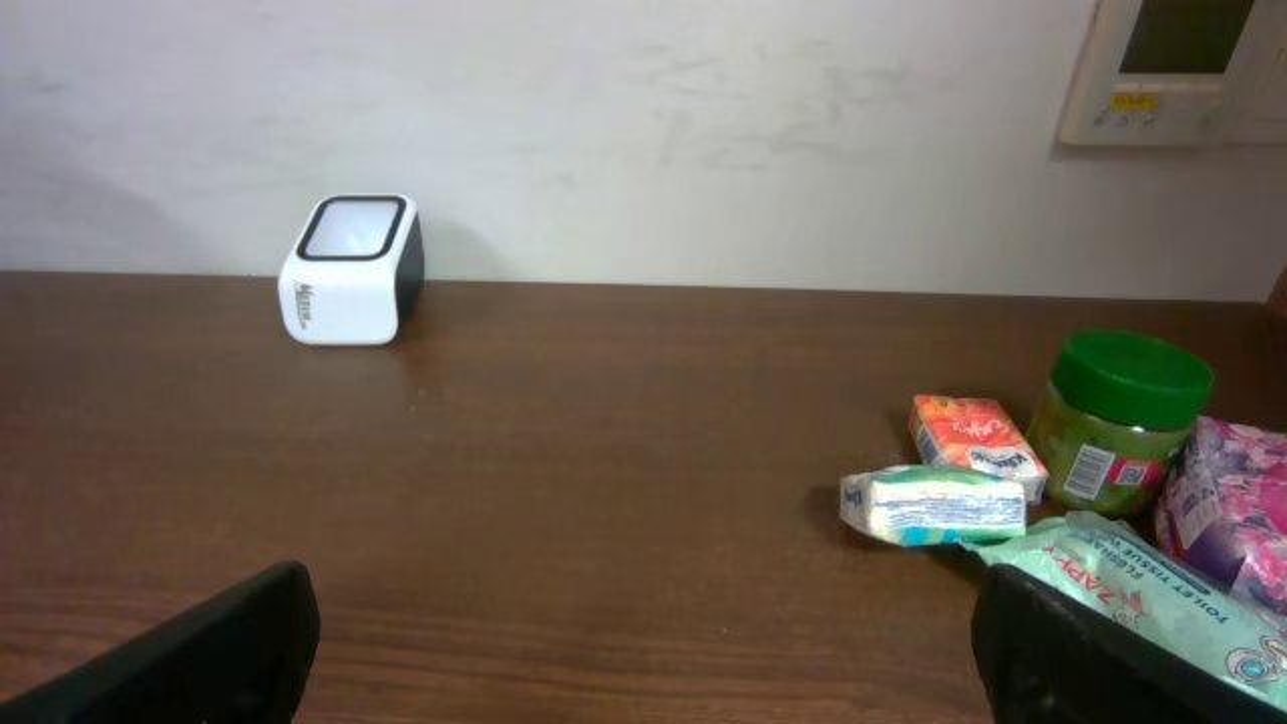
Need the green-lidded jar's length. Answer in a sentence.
It measures roughly 10 centimeters.
